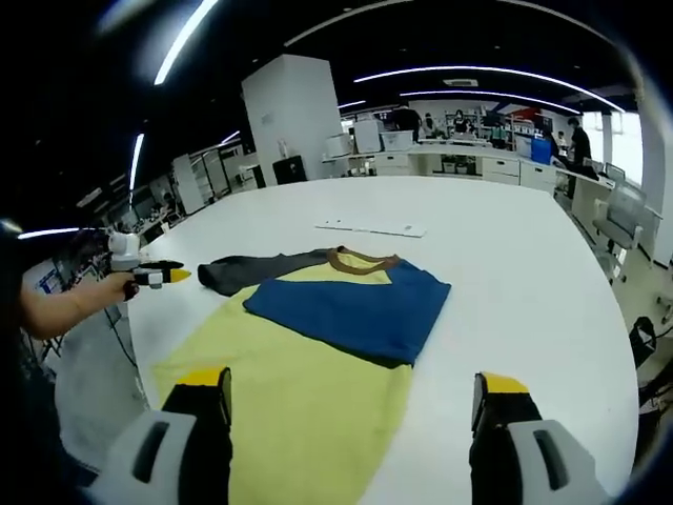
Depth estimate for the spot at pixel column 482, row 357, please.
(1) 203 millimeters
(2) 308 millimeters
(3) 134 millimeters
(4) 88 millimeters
1
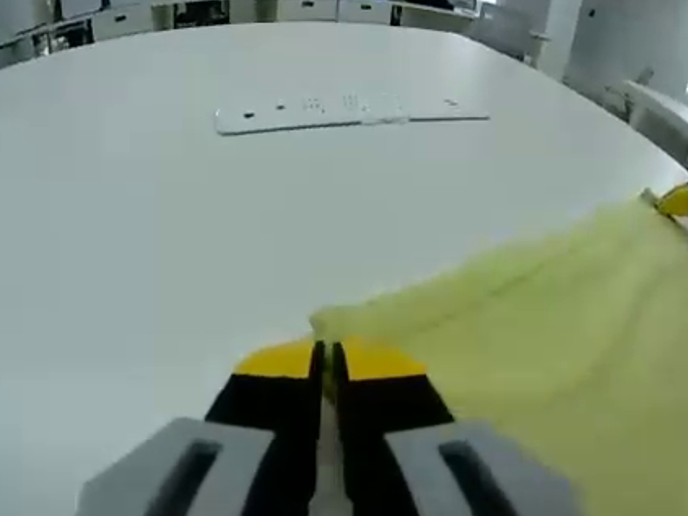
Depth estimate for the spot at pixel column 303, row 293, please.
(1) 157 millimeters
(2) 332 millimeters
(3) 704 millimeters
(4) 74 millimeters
1
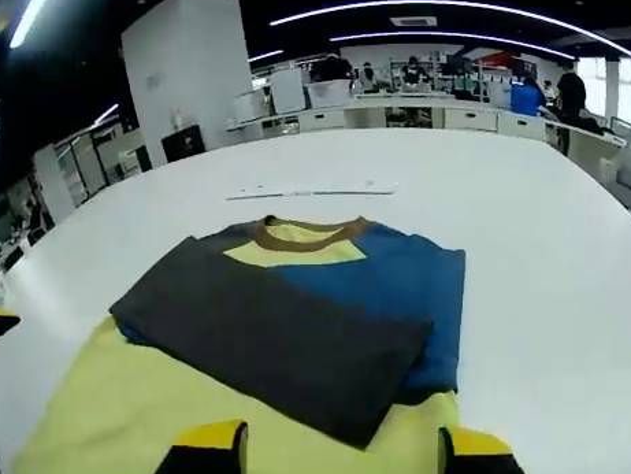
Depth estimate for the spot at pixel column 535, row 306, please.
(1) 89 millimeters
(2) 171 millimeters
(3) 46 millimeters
2
